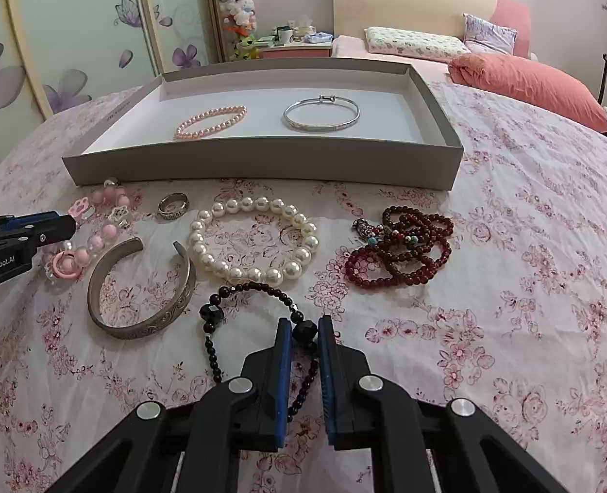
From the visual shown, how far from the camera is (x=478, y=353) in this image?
0.114m

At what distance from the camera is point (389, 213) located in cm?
17.0

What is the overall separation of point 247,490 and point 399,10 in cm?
230.5

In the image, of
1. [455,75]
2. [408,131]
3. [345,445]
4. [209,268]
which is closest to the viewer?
[345,445]

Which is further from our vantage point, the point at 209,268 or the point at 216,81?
the point at 216,81

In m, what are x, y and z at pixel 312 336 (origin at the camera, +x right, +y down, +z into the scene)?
(0.004, 0.037, 0.122)

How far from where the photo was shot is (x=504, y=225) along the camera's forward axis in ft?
0.535

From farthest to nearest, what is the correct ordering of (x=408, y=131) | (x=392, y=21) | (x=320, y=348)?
(x=392, y=21), (x=408, y=131), (x=320, y=348)

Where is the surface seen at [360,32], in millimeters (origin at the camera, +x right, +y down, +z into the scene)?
(389, -1490, 1665)

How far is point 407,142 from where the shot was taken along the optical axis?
161mm

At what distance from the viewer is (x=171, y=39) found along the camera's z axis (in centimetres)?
130.1

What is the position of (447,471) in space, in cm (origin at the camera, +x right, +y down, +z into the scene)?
(3.4, 5.2, 4.9)

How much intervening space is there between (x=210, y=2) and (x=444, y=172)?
7.625 feet

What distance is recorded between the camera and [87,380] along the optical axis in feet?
0.364

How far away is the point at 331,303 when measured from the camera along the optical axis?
0.137m

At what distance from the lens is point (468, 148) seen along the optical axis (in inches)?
8.79

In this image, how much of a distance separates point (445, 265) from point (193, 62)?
6.712ft

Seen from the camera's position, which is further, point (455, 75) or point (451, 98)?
point (455, 75)

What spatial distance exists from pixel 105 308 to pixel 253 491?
0.399 feet

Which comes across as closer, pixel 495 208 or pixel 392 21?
pixel 495 208

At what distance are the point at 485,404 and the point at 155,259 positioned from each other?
0.610ft

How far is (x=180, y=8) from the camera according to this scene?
4.215ft

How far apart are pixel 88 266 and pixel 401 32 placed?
6.822 ft
